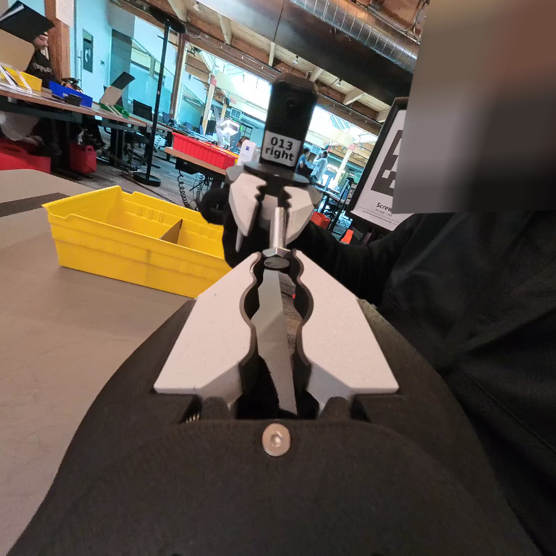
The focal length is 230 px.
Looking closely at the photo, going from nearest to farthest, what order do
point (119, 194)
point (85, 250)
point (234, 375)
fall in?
1. point (234, 375)
2. point (85, 250)
3. point (119, 194)

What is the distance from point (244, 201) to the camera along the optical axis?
167 millimetres

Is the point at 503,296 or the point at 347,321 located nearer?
the point at 347,321

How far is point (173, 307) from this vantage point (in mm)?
397

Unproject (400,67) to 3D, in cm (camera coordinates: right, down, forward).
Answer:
(177.1, -302.7, 336.1)

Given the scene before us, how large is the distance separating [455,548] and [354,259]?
41.3 centimetres

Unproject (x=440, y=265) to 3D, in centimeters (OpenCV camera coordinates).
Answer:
(19.8, -1.6, 28.5)

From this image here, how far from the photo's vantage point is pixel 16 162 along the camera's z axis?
194.5cm

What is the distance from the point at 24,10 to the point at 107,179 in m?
1.656

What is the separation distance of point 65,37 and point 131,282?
187.63 inches

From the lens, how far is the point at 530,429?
169 millimetres

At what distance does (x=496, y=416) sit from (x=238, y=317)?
23.5 cm

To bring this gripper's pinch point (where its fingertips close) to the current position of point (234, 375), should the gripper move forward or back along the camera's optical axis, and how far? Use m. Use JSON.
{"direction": "back", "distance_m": 0.084}

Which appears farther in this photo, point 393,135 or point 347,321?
point 393,135

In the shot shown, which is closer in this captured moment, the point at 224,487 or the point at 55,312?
the point at 224,487

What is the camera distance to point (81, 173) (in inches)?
111.59

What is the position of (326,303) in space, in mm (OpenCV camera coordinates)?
(19, 10, 92)

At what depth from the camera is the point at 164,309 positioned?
1.266 ft

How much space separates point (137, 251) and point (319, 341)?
0.389 meters

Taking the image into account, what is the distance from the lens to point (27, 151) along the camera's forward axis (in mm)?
2115

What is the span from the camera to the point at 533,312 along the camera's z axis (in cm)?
19.0

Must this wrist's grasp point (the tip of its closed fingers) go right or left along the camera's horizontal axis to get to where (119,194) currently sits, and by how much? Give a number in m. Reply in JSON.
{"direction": "left", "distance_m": 0.349}

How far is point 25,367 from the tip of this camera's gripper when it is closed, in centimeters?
30.0

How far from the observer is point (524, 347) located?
0.616 feet

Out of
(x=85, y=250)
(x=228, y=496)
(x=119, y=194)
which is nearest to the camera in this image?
(x=228, y=496)

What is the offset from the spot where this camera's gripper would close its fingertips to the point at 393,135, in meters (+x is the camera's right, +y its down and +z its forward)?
(0.297, -0.352, 0.448)

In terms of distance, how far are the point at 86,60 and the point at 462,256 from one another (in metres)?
7.407
